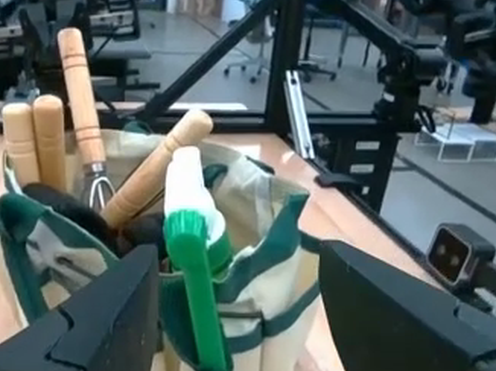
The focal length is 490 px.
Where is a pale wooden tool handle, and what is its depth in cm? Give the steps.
Position in the image: (143, 186)
Edges: (109, 224), (207, 114)
Span in the image = √((207 − 109)² + (224 − 114)²) = 147 px
True span ≈ 8.7 cm
Distance from the camera = focal length × true span ÷ span in the image = 490 × 8.7 ÷ 147 = 29.0 cm
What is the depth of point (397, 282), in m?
0.082
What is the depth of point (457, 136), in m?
3.557
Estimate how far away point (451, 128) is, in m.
3.617
